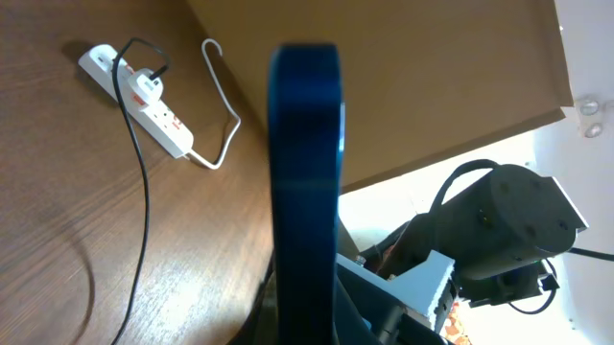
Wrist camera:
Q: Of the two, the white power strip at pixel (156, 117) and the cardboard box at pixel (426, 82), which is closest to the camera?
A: the white power strip
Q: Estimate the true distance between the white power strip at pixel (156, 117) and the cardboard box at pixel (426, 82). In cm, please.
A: around 66.4cm
